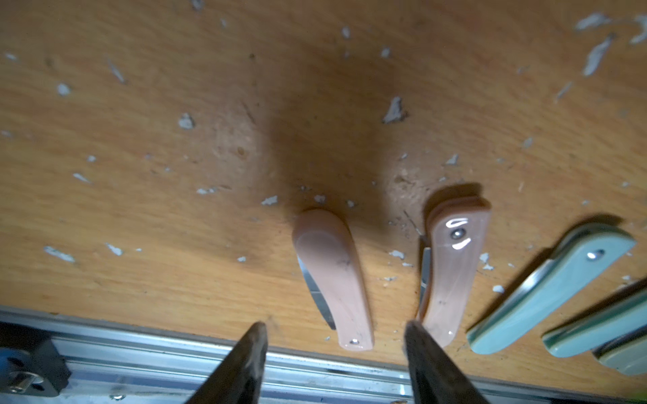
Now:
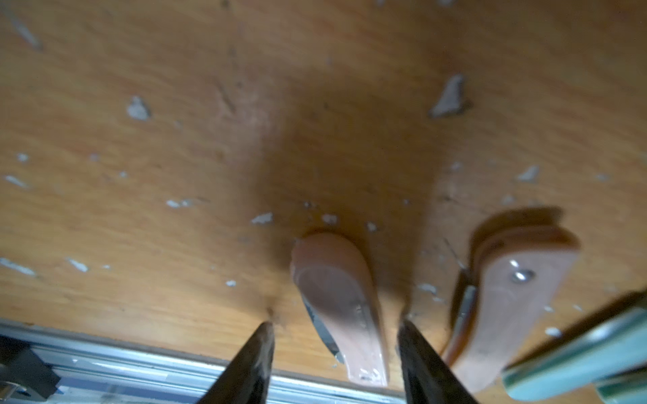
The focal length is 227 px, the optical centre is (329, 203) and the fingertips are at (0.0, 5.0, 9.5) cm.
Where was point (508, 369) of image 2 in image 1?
[470, 329]
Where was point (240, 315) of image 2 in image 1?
[248, 290]
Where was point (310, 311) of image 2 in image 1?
[306, 276]
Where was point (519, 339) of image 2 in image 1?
[466, 287]
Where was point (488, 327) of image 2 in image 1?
[442, 279]
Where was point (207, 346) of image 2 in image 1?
[216, 326]
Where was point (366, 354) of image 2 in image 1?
[353, 315]
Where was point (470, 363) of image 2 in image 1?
[435, 315]
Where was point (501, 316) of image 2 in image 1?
[450, 269]
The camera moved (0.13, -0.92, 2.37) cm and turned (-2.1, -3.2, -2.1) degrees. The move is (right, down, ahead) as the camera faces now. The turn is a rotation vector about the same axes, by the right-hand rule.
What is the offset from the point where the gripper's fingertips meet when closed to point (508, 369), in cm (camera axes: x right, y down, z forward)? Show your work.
Match in image 1: (470, 329)
Lens distortion: small
With the camera's turn undone = (470, 329) rotated by (2.1, 3.2, 2.1) degrees = (480, 328)
Parallax in y = 328 − 369 = -41 px
Pixels from centre = 328 − 203 = 125 px
Depth = (focal length × move down − pixels from centre × move ahead) / parallax = (227 × (-0.92) − 125 × 2.37) / (-41) = (-208.84 − 296.25) / (-41) = -505.09 / (-41) = 12.3 cm
Right of the camera ≈ 9.7 cm
Down from the camera ≈ 8.5 cm
Offset = (right, down, depth) − fingertips = (9.7, 8.5, 12.3) − (0.0, 5.0, 9.5) = (9.7, 3.5, 2.8) cm
Would closing now pinch that exact spot? no
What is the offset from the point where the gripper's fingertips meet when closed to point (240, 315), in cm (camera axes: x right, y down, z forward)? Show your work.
Match in image 1: (248, 290)
Lens distortion: small
With the camera's turn undone = (248, 290) rotated by (2.1, 3.2, 2.1) degrees = (260, 276)
Parallax in y = 276 − 315 = -39 px
Pixels from centre = 276 − 203 = 73 px
Depth = (focal length × move down − pixels from centre × move ahead) / parallax = (227 × (-0.92) − 73 × 2.37) / (-39) = (-208.84 − 173.01) / (-39) = -381.85 / (-39) = 9.8 cm
Right of the camera ≈ -3.8 cm
Down from the camera ≈ 4.5 cm
Offset = (right, down, depth) − fingertips = (-3.8, 4.5, 9.8) − (0.0, 5.0, 9.5) = (-3.8, -0.5, 0.3) cm
Would closing now pinch that exact spot? maybe
